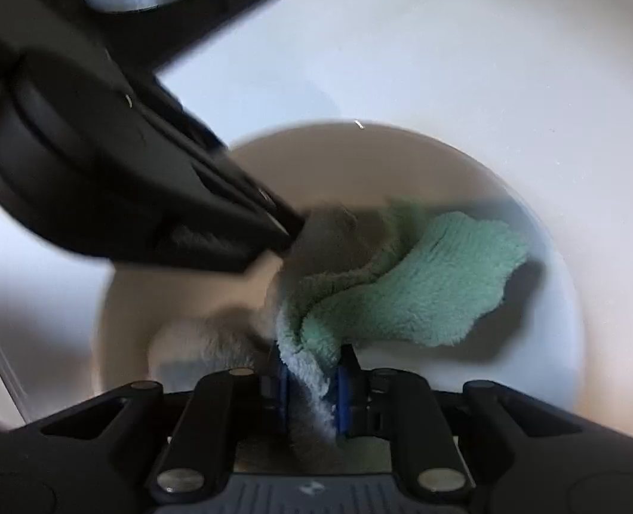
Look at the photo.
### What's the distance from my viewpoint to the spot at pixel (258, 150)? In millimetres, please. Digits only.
166

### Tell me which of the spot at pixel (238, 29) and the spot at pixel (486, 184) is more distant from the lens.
spot at pixel (238, 29)

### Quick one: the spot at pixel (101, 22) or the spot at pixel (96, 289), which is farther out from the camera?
spot at pixel (101, 22)

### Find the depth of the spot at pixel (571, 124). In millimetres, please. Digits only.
236

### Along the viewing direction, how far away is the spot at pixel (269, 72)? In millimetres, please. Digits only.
265

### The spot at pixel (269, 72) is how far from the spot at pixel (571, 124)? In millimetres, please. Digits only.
198

